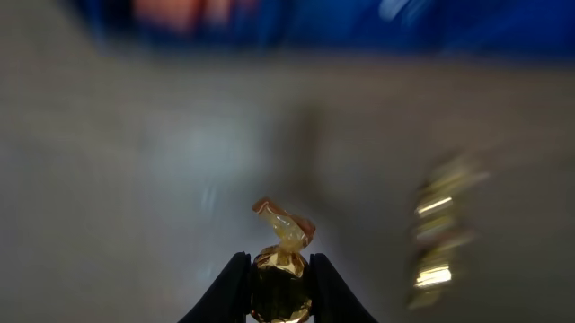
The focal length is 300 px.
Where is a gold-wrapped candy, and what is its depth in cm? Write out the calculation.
Location: (280, 274)
Edges: (254, 259), (306, 261)
Size in the image = √((306 − 254)² + (261 − 259)²) = 52 px
Real size ≈ 1.5 cm
Depth = focal length × real size / size in the image = 300 × 1.5 / 52 = 8.7 cm
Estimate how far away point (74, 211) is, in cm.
19.9
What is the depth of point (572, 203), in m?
0.20
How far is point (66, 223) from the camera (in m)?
0.20
